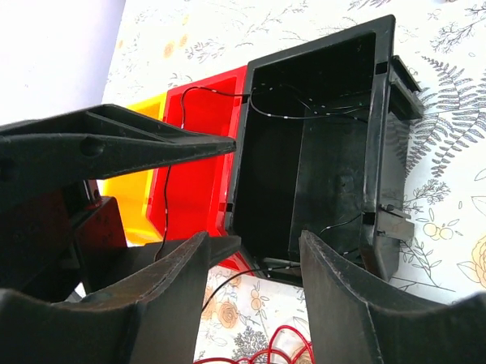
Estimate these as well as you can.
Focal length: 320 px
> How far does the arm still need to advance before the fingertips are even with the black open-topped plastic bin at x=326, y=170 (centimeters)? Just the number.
12.2
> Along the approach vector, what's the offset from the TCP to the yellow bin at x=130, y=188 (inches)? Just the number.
8.1
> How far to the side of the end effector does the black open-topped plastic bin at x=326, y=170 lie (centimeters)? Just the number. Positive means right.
+6.3
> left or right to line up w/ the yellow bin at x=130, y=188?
left
